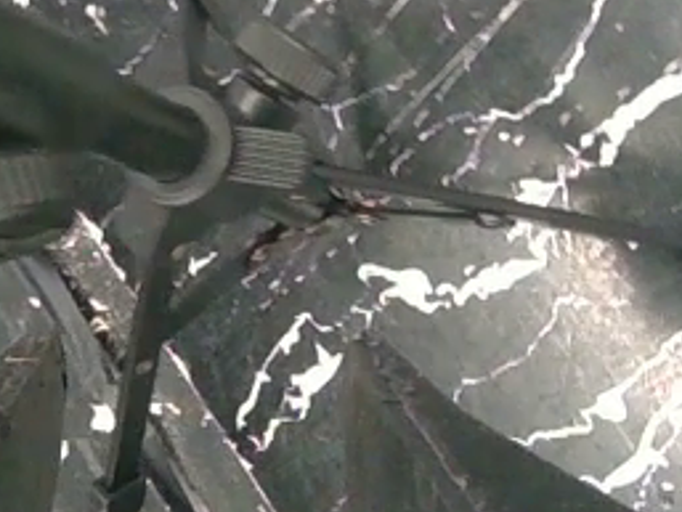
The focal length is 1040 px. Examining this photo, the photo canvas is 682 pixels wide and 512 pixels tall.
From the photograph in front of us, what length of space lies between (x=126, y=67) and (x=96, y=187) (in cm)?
4.0

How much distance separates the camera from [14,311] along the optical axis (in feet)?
1.165

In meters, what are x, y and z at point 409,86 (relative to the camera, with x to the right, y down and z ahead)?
(0.017, -0.044, 0.272)

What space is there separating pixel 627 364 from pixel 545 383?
2.1cm

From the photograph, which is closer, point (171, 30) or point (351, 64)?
point (351, 64)

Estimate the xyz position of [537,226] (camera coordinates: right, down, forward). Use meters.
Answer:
(0.047, -0.007, 0.261)

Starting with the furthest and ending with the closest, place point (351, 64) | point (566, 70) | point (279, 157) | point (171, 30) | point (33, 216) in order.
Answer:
point (171, 30) → point (351, 64) → point (566, 70) → point (279, 157) → point (33, 216)

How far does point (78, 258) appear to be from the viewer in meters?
0.337

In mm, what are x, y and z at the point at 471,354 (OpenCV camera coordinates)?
(32, 25, 274)

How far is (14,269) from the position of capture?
35.3 centimetres

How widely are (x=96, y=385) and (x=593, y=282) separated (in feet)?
0.552

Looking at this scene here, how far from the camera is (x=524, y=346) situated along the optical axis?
0.267 m

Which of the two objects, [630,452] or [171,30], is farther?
[171,30]

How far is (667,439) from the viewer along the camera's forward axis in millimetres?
254

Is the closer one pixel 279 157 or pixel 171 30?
pixel 279 157

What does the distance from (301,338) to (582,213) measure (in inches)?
3.41

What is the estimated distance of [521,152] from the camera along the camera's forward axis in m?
0.261

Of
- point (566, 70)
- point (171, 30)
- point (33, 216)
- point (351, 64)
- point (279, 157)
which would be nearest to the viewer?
point (33, 216)

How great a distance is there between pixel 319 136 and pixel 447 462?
7.72 inches

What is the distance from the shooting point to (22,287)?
352mm

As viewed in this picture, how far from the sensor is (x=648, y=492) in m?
0.257

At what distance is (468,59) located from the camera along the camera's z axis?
264mm

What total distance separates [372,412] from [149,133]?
0.059 metres
